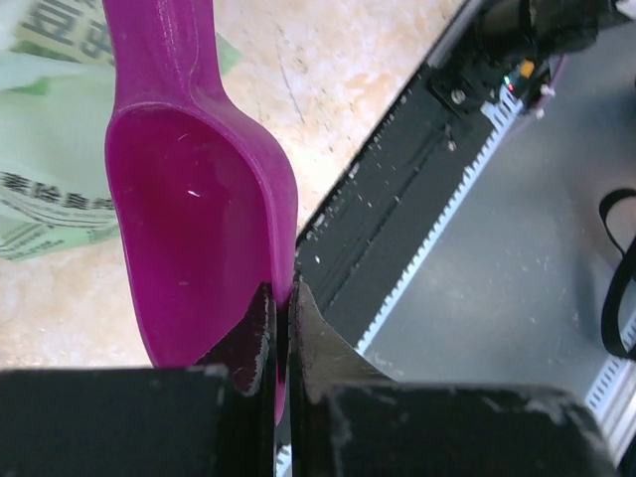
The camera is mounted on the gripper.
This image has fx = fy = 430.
[INFO] the surface at (224, 264) depth value: 15.7 centimetres
[INFO] sensor-to-surface at (238, 299) distance: 15.6 centimetres
[INFO] depth to the surface at (343, 362): 8.2 centimetres
[INFO] distance from camera to the surface at (495, 302): 53.2 centimetres
[INFO] distance from camera to the surface at (312, 264): 43.4 centimetres
[INFO] Euclidean distance the surface at (343, 362) to the surface at (143, 236): 9.2 centimetres
[INFO] the surface at (561, 88) or the surface at (143, 236) nearer camera: the surface at (143, 236)
[INFO] the surface at (312, 264) / the surface at (224, 264) distance: 27.9 centimetres
